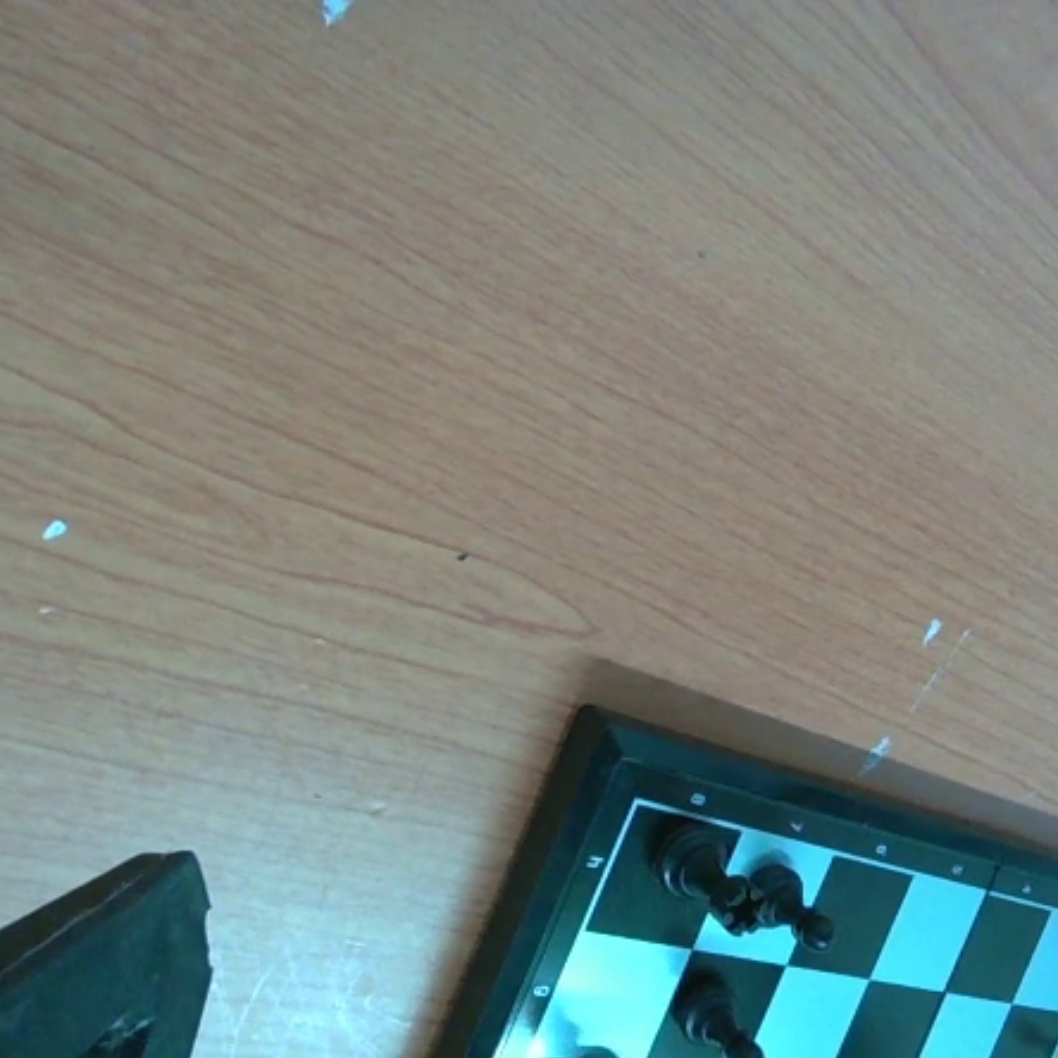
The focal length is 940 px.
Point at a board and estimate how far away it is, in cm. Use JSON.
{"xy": [923, 1030], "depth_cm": 27.1}
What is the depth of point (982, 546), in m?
0.265
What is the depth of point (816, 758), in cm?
25.4
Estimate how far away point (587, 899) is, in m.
0.210
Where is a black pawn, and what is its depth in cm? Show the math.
Pixel: (787, 899)
Edges: (759, 871), (817, 950)
Apparent size = √((817 − 759)² + (950 − 871)²) = 98 px
Physical size ≈ 2.3 cm
Distance from the camera = focal length × physical size ÷ apparent size = 940 × 2.3 ÷ 98 = 22.1 cm
